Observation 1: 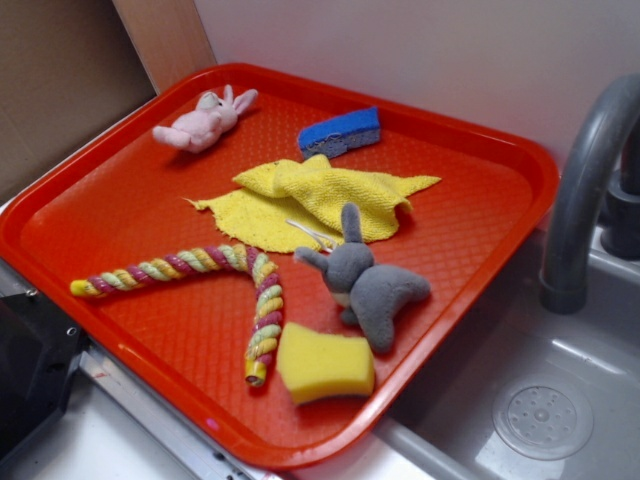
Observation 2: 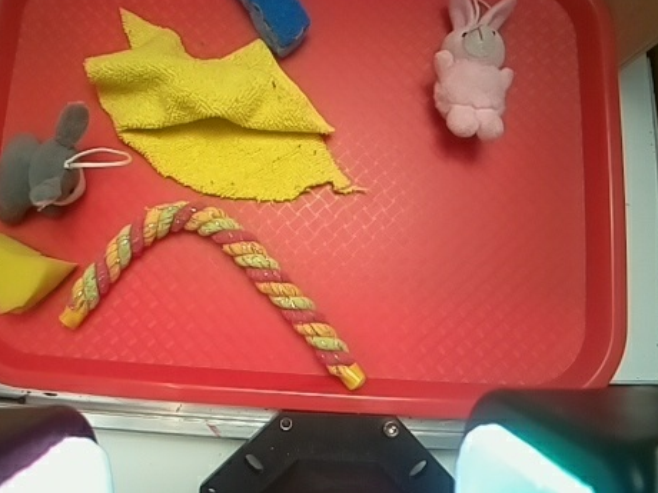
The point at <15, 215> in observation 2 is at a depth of twenty-seven centimetres.
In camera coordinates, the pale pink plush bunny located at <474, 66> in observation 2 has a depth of thirty-one centimetres.
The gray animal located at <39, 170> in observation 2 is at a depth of twenty-six centimetres.
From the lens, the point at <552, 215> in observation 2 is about thirty-two centimetres away.
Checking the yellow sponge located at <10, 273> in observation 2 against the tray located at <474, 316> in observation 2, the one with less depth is the yellow sponge.
